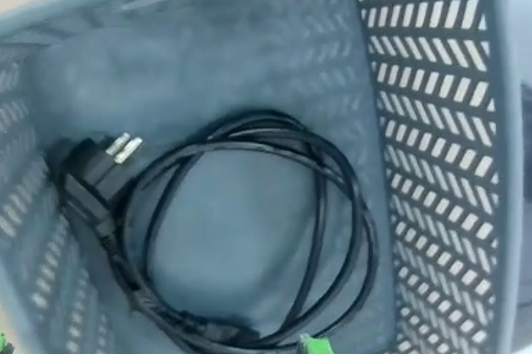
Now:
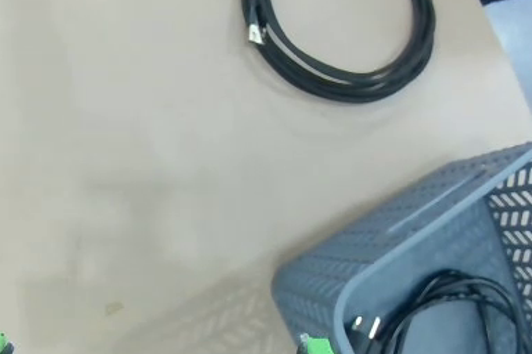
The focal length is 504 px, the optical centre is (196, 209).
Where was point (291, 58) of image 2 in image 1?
out of view
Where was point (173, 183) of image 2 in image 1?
out of view
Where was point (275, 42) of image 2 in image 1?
out of view
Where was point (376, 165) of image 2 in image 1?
out of view
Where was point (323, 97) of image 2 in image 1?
out of view
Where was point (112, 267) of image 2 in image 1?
out of view
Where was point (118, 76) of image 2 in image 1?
out of view
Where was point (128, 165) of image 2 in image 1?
out of view
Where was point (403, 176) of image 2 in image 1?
out of view
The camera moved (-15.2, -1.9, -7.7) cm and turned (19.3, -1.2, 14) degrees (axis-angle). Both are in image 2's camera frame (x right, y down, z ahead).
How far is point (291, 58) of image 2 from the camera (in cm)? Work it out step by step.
Same point in image 1: out of view, so can't triangulate
Depth by eye ~ 34.8 cm
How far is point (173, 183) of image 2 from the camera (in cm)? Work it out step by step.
Same point in image 1: out of view, so can't triangulate
Depth by eye ~ 33.7 cm
